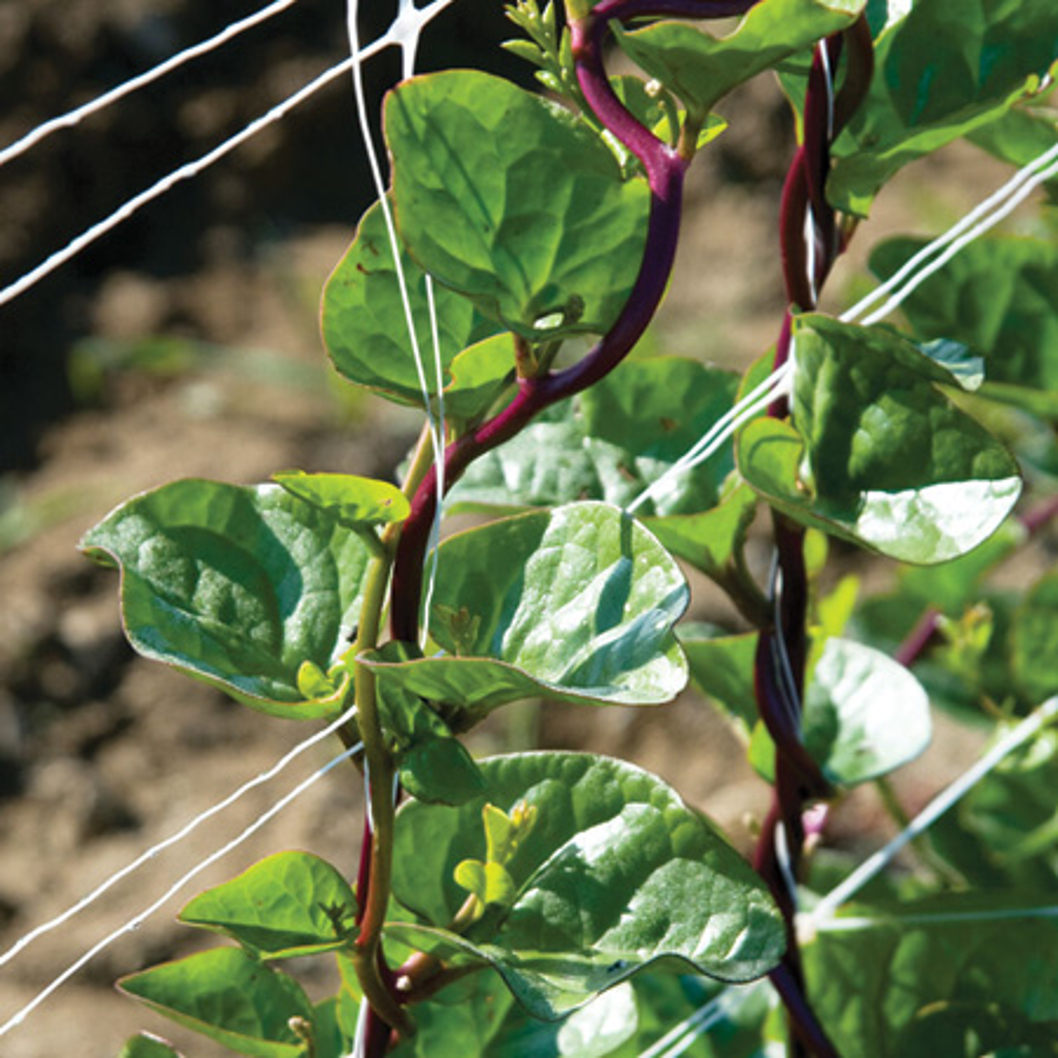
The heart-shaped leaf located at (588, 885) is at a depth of 594 mm.
